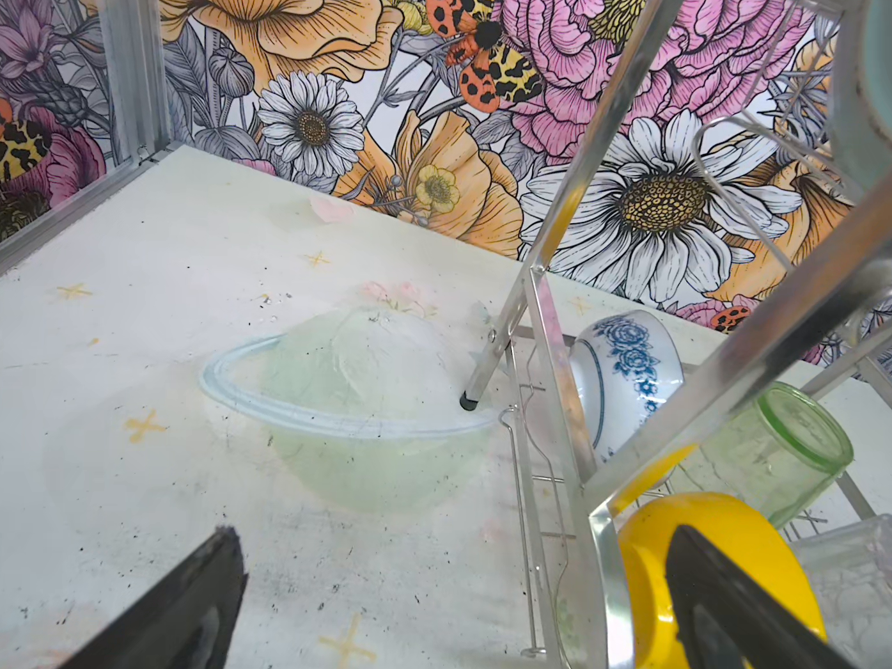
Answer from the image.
The blue-and-white bowl near 623,353 stays put while the dish rack near 875,247 is moved to it. Is that move closer to the camera or farther from the camera?
Answer:
farther
Gripper should back off from the dish rack near 875,247. Down or up in the image?
Answer:
down
Out of reach or not: with a 40 cm straight-line reach from the fingertips, is the yellow bowl near 730,524 out of reach? (Y/N)
Answer:
N
I need the image direction: is the blue-and-white bowl near 623,353 up or down from the yellow bowl near 730,524 in this shot?
Answer:
up
Determine whether the dish rack near 875,247 lies to the left or right of the gripper fingers in image coordinates.
Answer:
right
Which way — right or left — should the gripper move to back off from the blue-and-white bowl near 623,353?
Answer:
left
